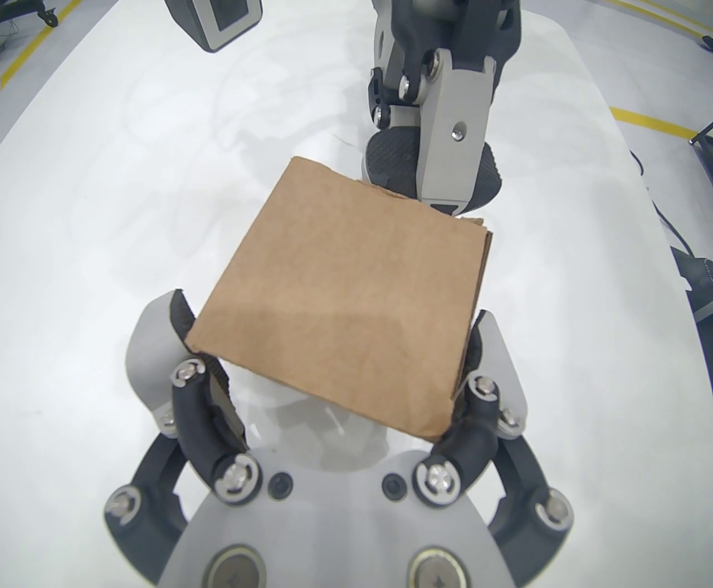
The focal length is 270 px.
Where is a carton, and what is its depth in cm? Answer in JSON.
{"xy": [345, 289], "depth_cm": 9.2}
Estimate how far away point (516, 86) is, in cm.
27.4
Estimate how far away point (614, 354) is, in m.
0.176
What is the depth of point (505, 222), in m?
0.207
